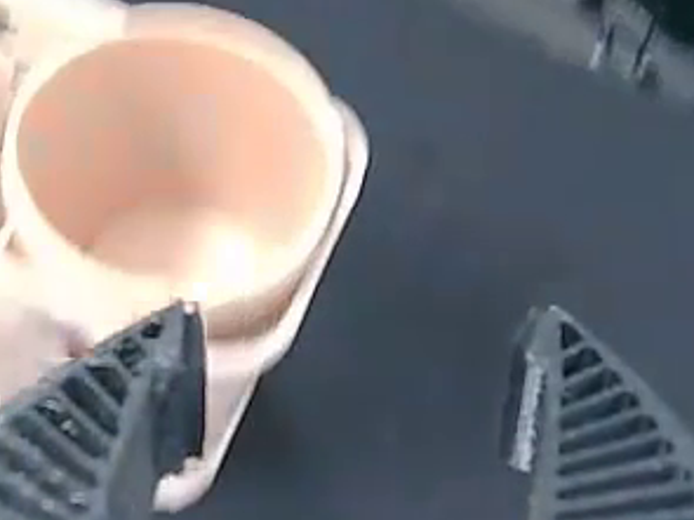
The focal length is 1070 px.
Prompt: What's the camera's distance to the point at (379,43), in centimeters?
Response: Approx. 45.4 centimeters.

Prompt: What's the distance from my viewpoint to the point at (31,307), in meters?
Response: Approx. 0.252 meters.

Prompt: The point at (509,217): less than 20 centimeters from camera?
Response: No.

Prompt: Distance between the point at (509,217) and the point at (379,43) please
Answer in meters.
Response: Approx. 0.093 meters.

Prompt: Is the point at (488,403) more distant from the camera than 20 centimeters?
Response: Yes.

